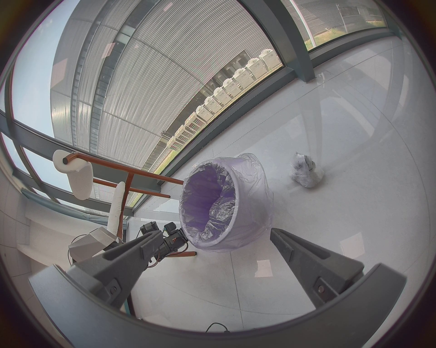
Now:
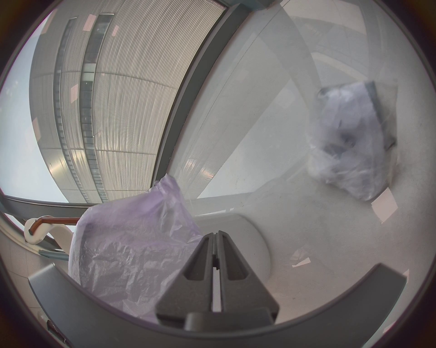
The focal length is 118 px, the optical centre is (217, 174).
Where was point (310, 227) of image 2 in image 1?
[283, 192]
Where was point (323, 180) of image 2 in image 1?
[292, 177]
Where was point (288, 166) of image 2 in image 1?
[280, 169]
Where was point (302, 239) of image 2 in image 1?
[280, 197]
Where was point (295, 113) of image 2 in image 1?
[289, 151]
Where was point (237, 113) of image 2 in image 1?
[266, 141]
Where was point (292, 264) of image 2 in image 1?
[274, 209]
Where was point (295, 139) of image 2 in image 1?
[285, 160]
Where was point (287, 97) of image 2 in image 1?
[288, 144]
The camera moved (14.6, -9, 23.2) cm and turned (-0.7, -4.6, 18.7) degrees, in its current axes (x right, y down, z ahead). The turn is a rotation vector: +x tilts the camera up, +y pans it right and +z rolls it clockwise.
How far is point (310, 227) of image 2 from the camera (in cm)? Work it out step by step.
In image 1: (283, 192)
Lens distortion: too large to triangulate
Depth by eye ≈ 11.7 cm
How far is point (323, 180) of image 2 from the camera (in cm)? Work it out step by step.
In image 1: (292, 177)
Lens distortion: too large to triangulate
Depth by eye ≈ 10.6 cm
